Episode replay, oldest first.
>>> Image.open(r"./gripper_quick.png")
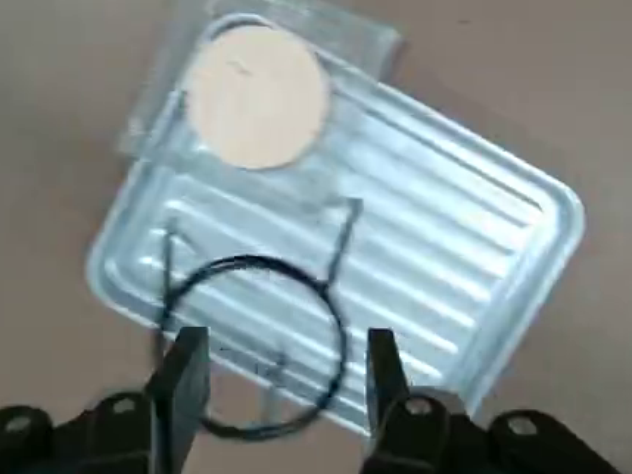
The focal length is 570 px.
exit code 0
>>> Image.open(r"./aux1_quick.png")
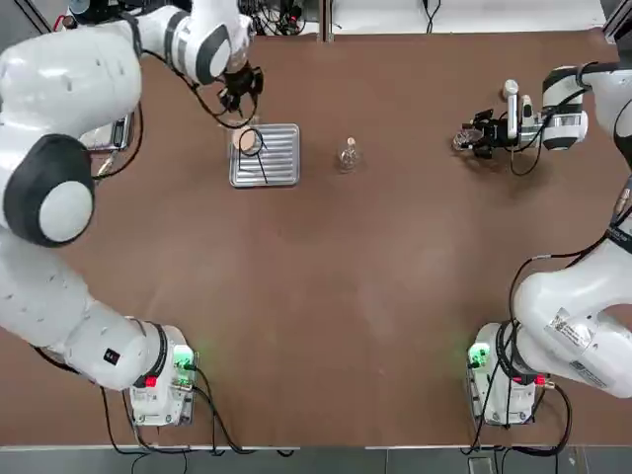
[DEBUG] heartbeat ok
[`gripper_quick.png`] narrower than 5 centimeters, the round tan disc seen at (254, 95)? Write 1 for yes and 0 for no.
0

